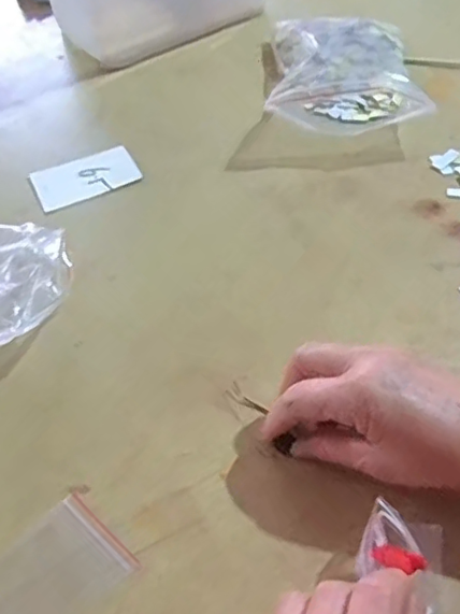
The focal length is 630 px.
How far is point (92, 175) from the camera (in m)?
0.582
